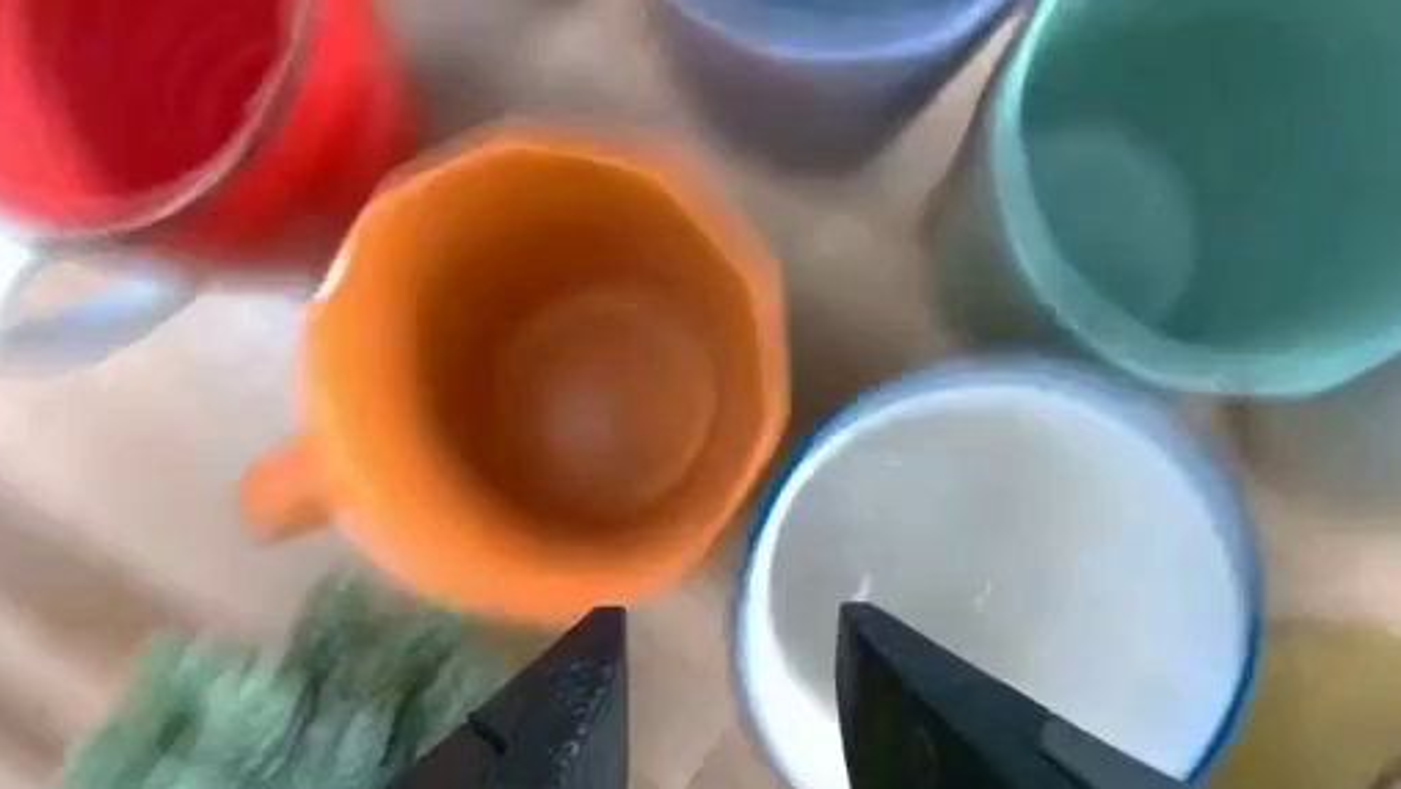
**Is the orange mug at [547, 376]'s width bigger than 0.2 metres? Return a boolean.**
False

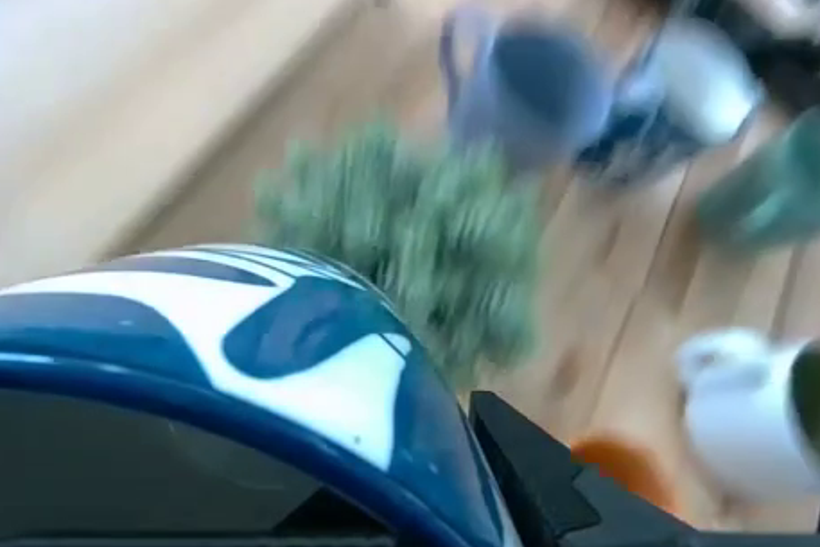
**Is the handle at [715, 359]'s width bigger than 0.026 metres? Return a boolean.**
True

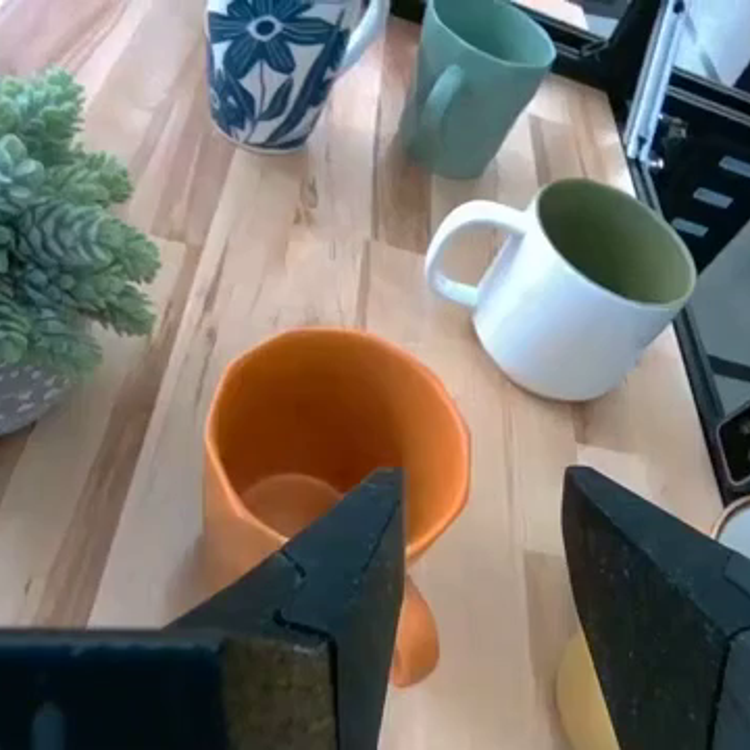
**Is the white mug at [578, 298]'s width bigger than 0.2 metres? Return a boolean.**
False

